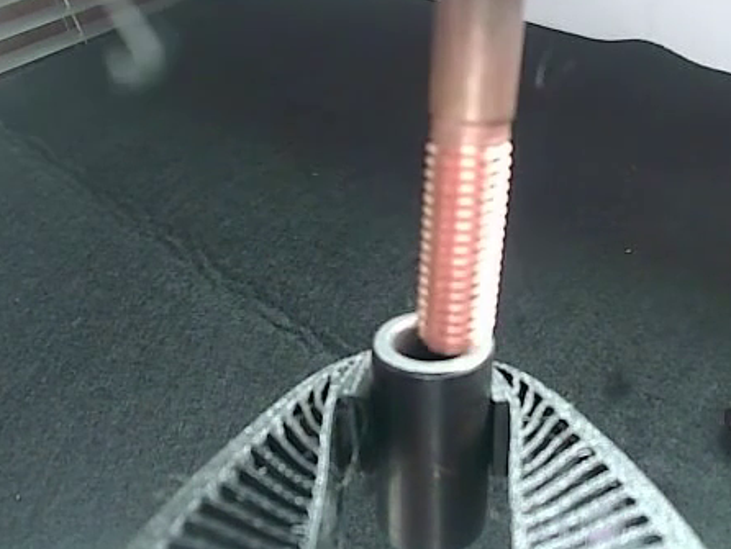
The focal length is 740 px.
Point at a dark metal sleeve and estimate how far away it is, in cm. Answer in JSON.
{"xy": [430, 405], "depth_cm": 11.5}
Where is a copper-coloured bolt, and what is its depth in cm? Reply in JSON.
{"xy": [477, 33], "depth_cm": 9.3}
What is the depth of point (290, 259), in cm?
38.0
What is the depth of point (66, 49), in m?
0.613
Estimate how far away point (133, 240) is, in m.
0.410
